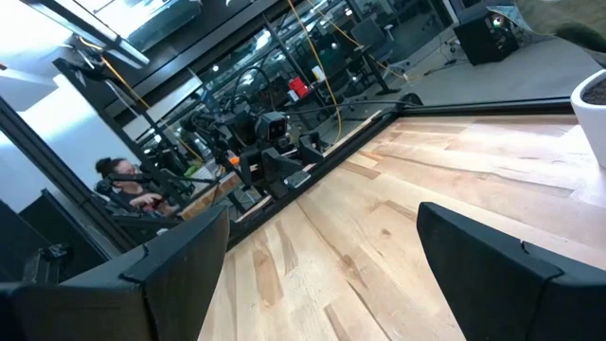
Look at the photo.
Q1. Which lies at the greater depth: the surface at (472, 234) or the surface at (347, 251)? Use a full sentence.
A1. Given the surface at (472, 234) and the surface at (347, 251), the farther one from the lens is the surface at (347, 251).

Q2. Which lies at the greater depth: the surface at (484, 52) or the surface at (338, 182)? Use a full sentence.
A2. Given the surface at (484, 52) and the surface at (338, 182), the farther one from the lens is the surface at (484, 52).

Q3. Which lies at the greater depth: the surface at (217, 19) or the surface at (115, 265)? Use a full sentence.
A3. Given the surface at (217, 19) and the surface at (115, 265), the farther one from the lens is the surface at (217, 19).

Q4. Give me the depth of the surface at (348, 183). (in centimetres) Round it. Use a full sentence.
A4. The depth of the surface at (348, 183) is 66 centimeters.

